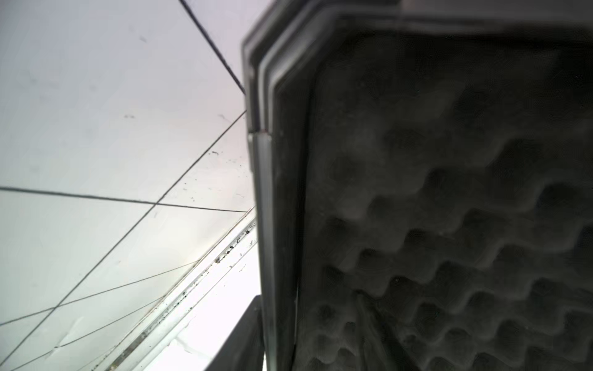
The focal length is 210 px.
the spot at (252, 309) distance from lens ... 8.2 cm
distance from camera to the spot at (126, 262) ... 14.7 cm
more distant of the spot at (83, 276) / the spot at (197, 75) ... the spot at (83, 276)
the spot at (61, 345) or the spot at (159, 51) farther away ... the spot at (61, 345)
distance camera to the spot at (206, 168) ... 14.0 cm
